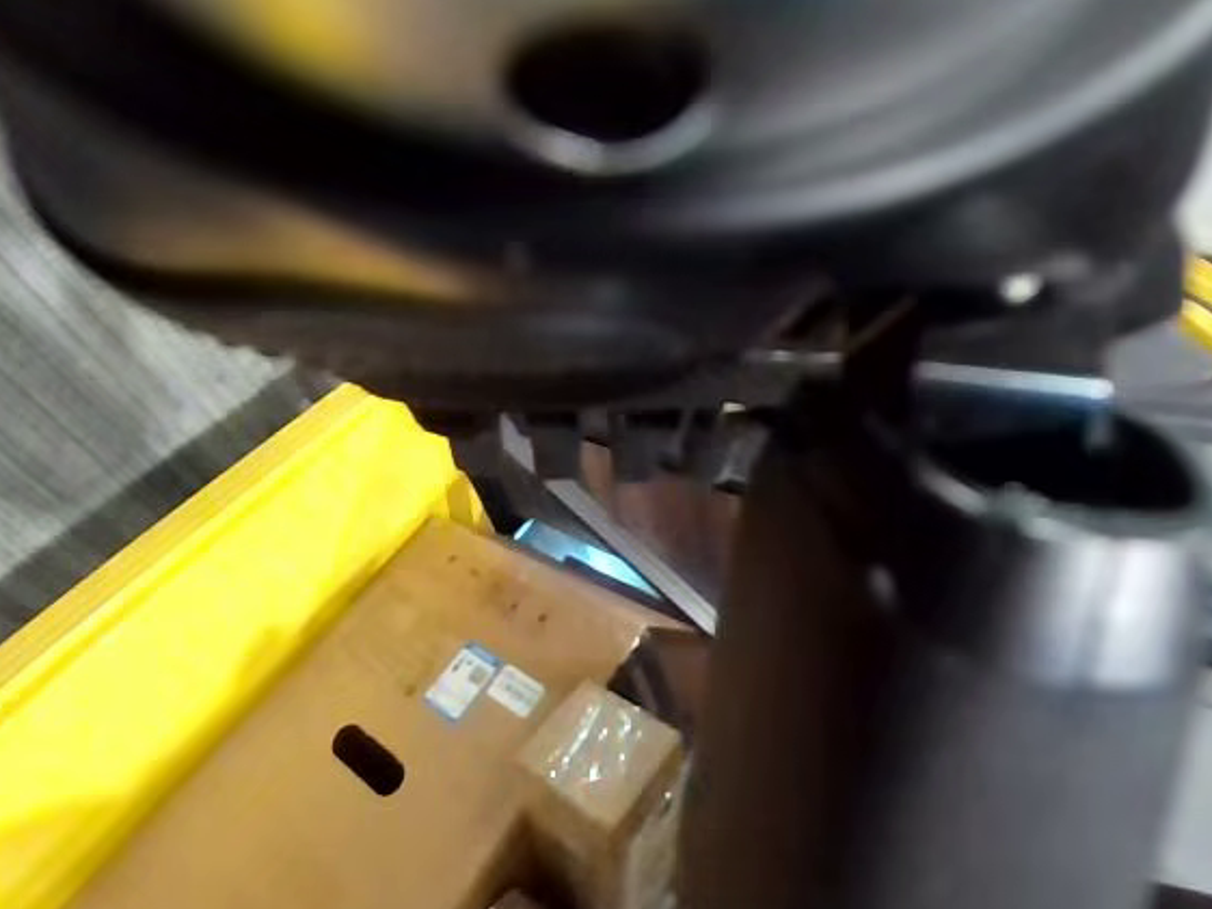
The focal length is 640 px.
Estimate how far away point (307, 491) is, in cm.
52.5
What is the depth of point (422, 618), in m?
0.566
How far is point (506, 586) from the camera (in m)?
0.565
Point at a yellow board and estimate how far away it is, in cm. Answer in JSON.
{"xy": [18, 780], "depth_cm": 45.8}
